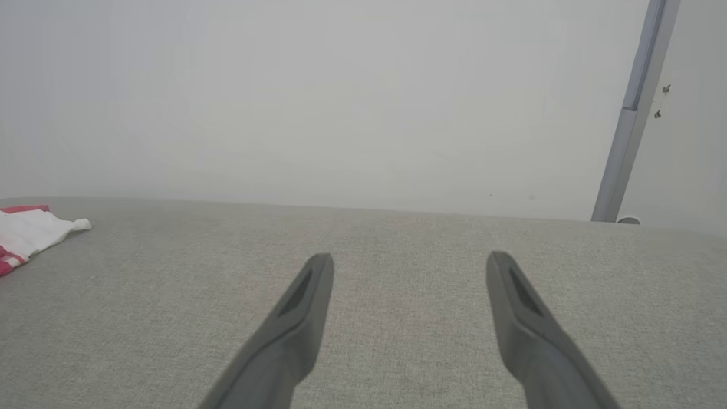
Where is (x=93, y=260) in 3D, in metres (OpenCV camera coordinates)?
(-0.271, 0.056, 0.401)

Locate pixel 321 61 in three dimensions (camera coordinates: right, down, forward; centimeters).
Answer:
(-6.0, -20.9, 55.1)

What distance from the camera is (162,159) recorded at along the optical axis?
0.660 metres

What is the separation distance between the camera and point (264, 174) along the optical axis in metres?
0.649

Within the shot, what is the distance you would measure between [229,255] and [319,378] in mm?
185

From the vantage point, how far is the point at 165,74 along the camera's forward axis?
1.940 ft

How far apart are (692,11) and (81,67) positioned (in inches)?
35.35

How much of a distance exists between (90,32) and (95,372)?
524 millimetres

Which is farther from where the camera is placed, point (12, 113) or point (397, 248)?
point (12, 113)

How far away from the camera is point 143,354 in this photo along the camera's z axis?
28.3 cm

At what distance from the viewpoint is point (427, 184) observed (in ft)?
2.036

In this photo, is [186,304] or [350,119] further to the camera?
[350,119]

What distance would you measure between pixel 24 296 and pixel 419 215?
388 millimetres

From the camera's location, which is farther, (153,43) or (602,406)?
(153,43)

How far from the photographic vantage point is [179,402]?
248 millimetres

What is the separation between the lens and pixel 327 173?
0.635 m

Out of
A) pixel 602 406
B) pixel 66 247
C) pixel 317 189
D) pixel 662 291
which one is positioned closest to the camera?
pixel 602 406

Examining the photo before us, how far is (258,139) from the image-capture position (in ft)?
2.038

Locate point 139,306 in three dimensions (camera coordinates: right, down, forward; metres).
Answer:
(-0.186, 0.085, 0.329)

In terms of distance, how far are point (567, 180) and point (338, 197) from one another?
0.381 meters

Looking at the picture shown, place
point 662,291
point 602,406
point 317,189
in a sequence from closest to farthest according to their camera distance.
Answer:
1. point 602,406
2. point 662,291
3. point 317,189

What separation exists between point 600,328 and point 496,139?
1.172 ft

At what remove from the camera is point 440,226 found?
1.365 feet
